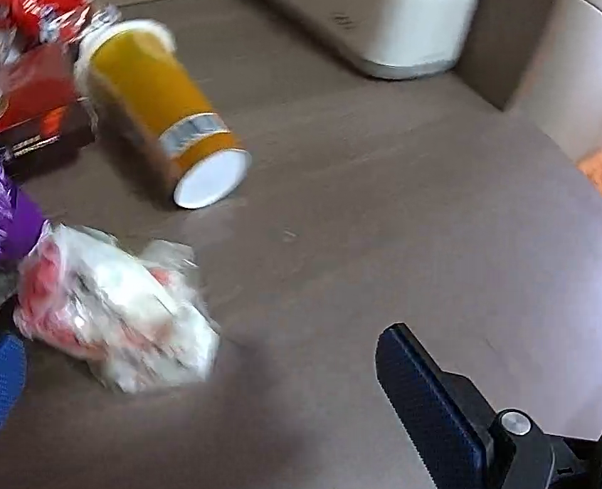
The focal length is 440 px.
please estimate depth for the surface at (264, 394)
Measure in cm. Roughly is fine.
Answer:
around 15 cm
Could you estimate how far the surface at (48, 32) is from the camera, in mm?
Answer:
around 207 mm
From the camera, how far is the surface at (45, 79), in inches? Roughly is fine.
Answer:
around 7 in
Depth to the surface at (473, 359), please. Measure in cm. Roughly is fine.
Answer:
around 18 cm
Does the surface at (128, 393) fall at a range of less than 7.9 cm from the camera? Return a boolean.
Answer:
false
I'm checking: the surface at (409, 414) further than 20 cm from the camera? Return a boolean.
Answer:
false
